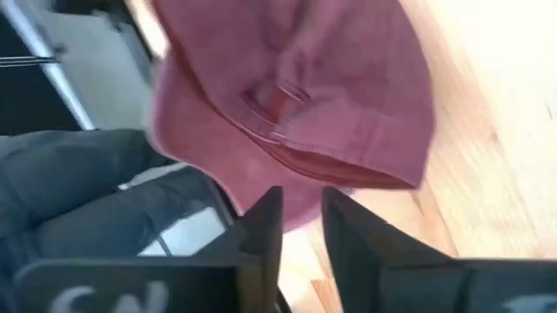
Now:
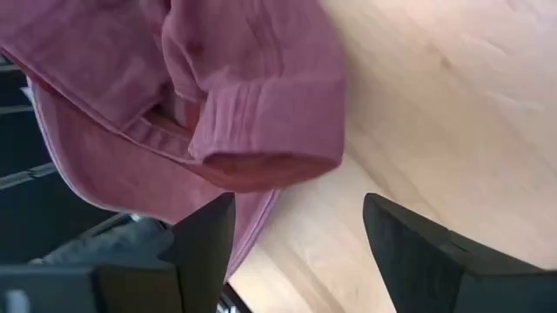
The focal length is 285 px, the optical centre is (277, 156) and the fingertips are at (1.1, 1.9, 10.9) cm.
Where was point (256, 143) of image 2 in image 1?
[366, 162]
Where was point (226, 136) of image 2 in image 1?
[341, 148]
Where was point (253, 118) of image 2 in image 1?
[369, 144]
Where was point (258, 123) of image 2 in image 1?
[371, 148]
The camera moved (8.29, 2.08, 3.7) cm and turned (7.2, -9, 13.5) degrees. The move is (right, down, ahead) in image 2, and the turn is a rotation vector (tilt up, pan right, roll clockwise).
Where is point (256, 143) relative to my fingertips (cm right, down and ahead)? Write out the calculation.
In image 1: (366, 162)
Lens distortion: small
Without the rotation = (366, 162) rotated by (-7.2, 9, -13.5) degrees = (422, 171)
Disparity in x = 422 - 256 = 166 px
Pixels from centre = 422 - 277 = 145 px
Depth = (focal length · move right - pixels from centre · move ahead) / disparity = (285 · 8.29 - 145 · 3.7) / 166 = (2362.65 - 536.5) / 166 = 1826.15 / 166 = 11.0 cm
Right of the camera = (x - centre x) · depth / focal length = (256 - 277) · 11.0 / 285 = -0.8 cm
Down from the camera = (y - centre y) · depth / focal length = (143 - 156) · 11.0 / 285 = -0.5 cm
Offset = (right, down, depth) - fingertips = (-0.8, -0.5, 11.0) - (1.1, 1.9, 10.9) = (-1.9, -2.4, 0.1) cm
Between the fingers? no
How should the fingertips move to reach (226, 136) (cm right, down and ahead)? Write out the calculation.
In image 1: (341, 148)
Lens distortion: small
Without the rotation = (341, 148) rotated by (-7.2, 9, -13.5) degrees = (390, 163)
Disparity in x = 390 - 226 = 164 px
Pixels from centre = 390 - 277 = 113 px
Depth = (focal length · move right - pixels from centre · move ahead) / disparity = (285 · 8.29 - 113 · 3.7) / 164 = (2362.65 - 418.1) / 164 = 1944.55 / 164 = 11.9 cm
Right of the camera = (x - centre x) · depth / focal length = (226 - 277) · 11.9 / 285 = -2.1 cm
Down from the camera = (y - centre y) · depth / focal length = (136 - 156) · 11.9 / 285 = -0.8 cm
Offset = (right, down, depth) - fingertips = (-2.1, -0.8, 11.9) - (1.1, 1.9, 10.9) = (-3.2, -2.7, 1.0) cm
Between the fingers? no
